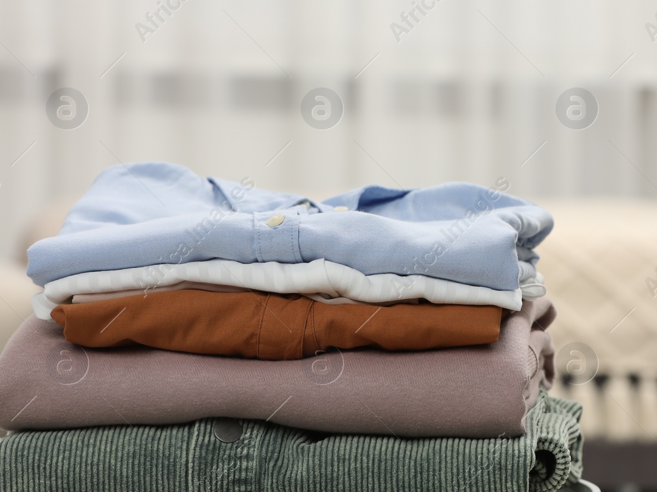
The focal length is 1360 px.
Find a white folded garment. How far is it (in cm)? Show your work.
Location: (285, 280)
Edge pixels: (48, 284), (541, 288)
Size in the image = √((541 − 48)² + (288 − 284)²) = 493 px
Real size ≈ 26.9 cm
Depth = focal length × real size / size in the image = 1360 × 26.9 / 493 = 74.2 cm
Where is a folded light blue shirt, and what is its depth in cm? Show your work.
Location: (293, 228)
Edge pixels: (36, 244), (546, 232)
Size in the image = √((546 − 36)² + (244 − 232)²) = 510 px
Real size ≈ 28.1 cm
Depth = focal length × real size / size in the image = 1360 × 28.1 / 510 = 74.9 cm
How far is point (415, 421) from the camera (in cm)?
71.9
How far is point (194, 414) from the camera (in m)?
0.725
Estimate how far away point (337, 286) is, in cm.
73.5
